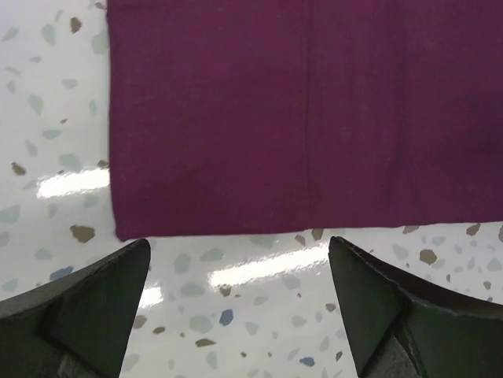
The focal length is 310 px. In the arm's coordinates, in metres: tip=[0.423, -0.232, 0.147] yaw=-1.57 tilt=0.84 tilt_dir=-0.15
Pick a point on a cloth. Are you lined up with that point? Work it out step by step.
Cloth: at (266, 116)
Going straight down, the gripper lands at: (221, 217)
Offset right in the picture ≈ 0.035 m
Offset up in the picture ≈ 0.085 m
Picture right, in the arm's axes = (cos(yaw), sin(yaw)) = (cos(-1.57), sin(-1.57)) = (0.001, -1.000)
Picture up, in the arm's axes = (-sin(yaw), cos(yaw)) = (1.000, 0.001)
Move = offset right · picture right + offset up · picture up = 0.035 · (0.001, -1.000) + 0.085 · (1.000, 0.001) = (0.085, -0.035) m
Target = tip + move = (0.423, -0.232) + (0.085, -0.035) = (0.508, -0.267) m
Distance to move = √(0.085² + (-0.035)²) = 0.092 m
Lined up (within 0.02 m)? 0.092 ≥ 0.02, so no
